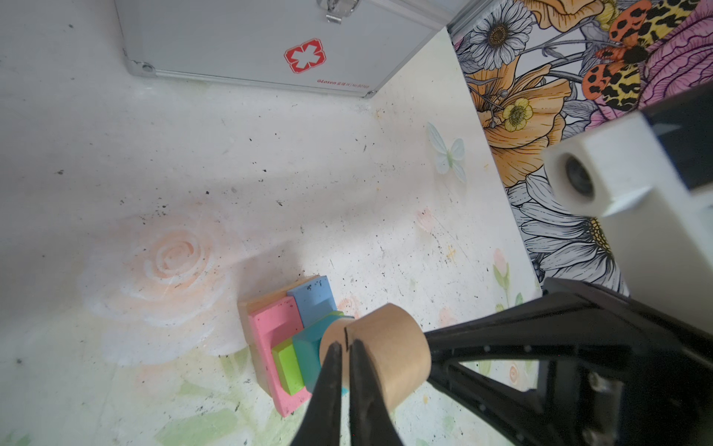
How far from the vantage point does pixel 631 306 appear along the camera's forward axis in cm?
10.9

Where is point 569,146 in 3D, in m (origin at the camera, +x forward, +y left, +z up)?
(0.099, -0.088, 0.025)

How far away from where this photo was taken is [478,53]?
58.5 cm

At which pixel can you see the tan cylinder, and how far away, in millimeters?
(385,348), 98 millimeters

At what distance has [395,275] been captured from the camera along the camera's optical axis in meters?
0.290

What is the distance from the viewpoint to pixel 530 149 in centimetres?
55.1

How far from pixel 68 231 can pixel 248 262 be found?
0.345 feet

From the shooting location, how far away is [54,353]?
0.136 metres

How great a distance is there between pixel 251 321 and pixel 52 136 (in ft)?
0.534

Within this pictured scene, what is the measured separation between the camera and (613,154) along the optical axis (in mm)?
90

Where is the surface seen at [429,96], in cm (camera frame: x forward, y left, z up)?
(43.1, -14.2, 19.0)

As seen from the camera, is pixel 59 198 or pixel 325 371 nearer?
pixel 325 371

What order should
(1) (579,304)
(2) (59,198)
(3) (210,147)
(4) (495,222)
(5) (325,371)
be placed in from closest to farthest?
(5) (325,371), (1) (579,304), (2) (59,198), (3) (210,147), (4) (495,222)

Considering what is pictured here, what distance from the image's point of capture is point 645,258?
9.9cm

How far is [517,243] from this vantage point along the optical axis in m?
0.496

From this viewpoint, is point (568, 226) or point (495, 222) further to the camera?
point (568, 226)

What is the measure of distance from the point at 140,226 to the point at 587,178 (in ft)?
0.816

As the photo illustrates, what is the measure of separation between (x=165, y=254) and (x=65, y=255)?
0.047 meters
